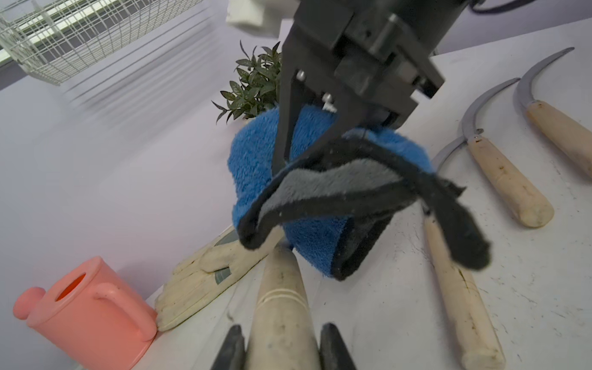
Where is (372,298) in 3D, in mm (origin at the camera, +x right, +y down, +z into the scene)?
(68, 95, 265)

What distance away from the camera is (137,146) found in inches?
18.54

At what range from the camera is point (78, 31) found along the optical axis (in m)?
0.389

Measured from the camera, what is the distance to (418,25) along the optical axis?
129 mm

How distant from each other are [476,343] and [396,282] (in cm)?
8.9

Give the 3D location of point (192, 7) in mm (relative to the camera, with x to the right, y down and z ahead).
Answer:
(-177, -283, 479)

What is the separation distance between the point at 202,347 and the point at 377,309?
0.204 metres

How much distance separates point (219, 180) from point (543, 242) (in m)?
0.463

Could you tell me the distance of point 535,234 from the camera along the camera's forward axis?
23.4cm

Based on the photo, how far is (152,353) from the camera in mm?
364

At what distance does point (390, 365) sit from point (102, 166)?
18.56 inches

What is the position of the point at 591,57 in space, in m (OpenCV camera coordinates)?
(0.369, -0.150, 0.369)

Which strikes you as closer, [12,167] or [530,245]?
[530,245]

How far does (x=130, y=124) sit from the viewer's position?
1.513ft

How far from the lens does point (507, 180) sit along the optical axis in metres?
0.260

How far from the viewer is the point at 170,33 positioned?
47.0cm

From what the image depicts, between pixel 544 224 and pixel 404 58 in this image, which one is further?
pixel 544 224

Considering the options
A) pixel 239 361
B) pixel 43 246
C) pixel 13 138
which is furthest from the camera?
pixel 43 246

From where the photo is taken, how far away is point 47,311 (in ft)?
1.046

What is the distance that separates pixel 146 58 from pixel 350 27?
1.499 ft

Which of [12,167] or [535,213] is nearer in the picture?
[535,213]

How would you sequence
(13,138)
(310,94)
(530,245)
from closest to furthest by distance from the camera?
(310,94)
(530,245)
(13,138)

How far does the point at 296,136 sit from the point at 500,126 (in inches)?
12.09
